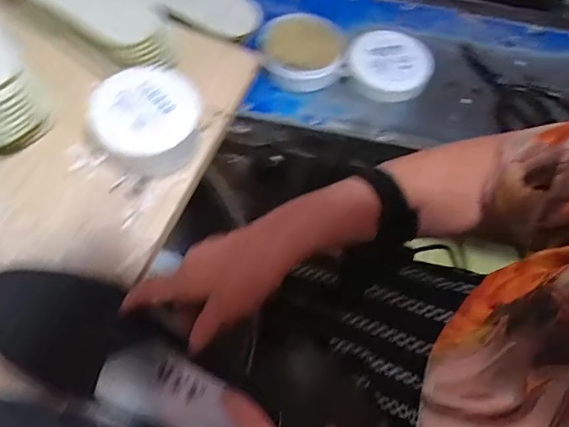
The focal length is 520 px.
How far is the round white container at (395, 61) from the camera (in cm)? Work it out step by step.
Edges: (346, 64), (435, 64)
True size ≈ 11.3 cm
Size in pixels = 435 - 346 = 89 px
Depth = focal length · true size / size in pixels = 520 · 11.3 / 89 = 66.0 cm
